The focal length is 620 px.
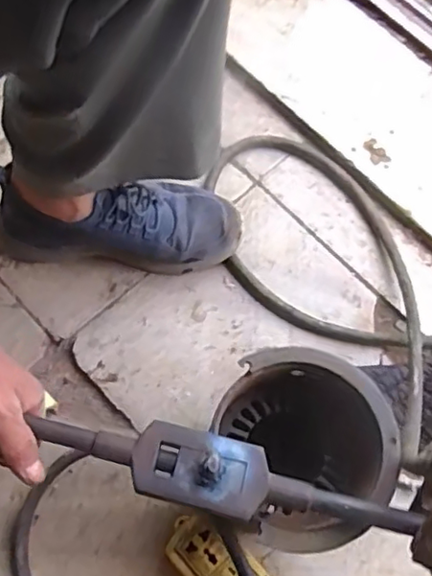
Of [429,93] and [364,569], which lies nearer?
[364,569]

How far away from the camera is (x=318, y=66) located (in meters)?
0.779

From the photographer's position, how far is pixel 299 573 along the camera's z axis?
0.575 meters

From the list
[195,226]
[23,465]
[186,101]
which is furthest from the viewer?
[195,226]

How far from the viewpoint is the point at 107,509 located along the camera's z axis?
59.6 cm

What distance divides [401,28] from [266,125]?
214 mm

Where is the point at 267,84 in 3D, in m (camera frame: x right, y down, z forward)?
(0.063, -0.249, 0.776)

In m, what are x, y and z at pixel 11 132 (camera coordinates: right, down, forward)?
(-0.168, -0.127, 0.505)

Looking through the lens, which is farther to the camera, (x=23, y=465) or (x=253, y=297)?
(x=253, y=297)

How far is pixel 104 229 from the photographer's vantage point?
0.612m

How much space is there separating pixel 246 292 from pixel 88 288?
17.5 cm

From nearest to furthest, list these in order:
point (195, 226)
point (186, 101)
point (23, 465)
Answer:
1. point (23, 465)
2. point (186, 101)
3. point (195, 226)

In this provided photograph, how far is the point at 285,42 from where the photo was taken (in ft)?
2.609

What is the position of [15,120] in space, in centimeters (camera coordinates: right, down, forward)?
(-15.9, -13.2, 48.8)

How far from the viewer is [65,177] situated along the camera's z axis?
510 mm

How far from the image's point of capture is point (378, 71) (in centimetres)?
77.8

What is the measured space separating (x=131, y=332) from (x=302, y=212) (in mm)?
243

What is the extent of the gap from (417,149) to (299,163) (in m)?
0.140

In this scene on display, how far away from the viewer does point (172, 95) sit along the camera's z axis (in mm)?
487

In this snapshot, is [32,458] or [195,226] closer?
[32,458]

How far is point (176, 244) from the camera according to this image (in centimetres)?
64.2

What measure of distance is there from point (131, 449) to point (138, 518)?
8.00 inches

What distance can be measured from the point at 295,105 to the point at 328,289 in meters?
0.234
